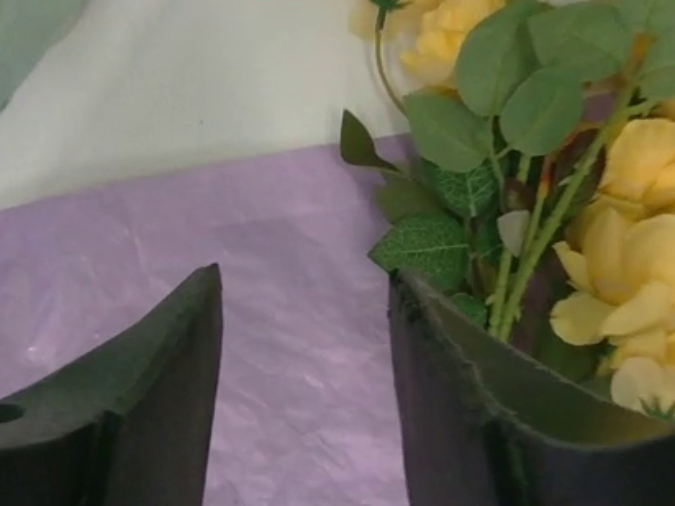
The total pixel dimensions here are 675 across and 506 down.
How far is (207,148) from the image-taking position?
31.8 centimetres

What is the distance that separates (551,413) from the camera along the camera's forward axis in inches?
2.97

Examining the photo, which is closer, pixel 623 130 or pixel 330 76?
pixel 623 130

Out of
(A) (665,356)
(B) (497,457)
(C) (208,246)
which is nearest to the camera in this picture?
(B) (497,457)

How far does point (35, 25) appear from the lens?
231 mm

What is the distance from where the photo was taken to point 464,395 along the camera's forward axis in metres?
0.08

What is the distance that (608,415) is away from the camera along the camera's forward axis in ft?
0.25

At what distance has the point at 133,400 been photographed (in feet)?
0.26

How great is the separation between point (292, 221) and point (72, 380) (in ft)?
0.74

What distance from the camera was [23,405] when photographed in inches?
3.06

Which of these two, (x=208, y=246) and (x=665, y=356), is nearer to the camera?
(x=665, y=356)

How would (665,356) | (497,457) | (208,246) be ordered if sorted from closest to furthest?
(497,457) → (665,356) → (208,246)

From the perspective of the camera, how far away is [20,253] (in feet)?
0.99

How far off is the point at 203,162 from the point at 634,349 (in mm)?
192

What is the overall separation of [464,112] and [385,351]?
0.354 feet

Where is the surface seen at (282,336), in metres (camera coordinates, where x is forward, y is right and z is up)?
(0.300, -0.023, -0.035)

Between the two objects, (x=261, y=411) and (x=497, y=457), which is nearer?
(x=497, y=457)

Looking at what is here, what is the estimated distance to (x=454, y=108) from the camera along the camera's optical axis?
30.5 centimetres

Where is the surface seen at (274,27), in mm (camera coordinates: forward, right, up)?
(333, -31, 109)

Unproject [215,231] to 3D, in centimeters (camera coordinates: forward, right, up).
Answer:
(30.8, -5.4, 1.0)

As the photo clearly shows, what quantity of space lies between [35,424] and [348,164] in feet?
0.84

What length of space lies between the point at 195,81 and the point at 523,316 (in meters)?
0.18

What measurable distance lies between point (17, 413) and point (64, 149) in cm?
26.7
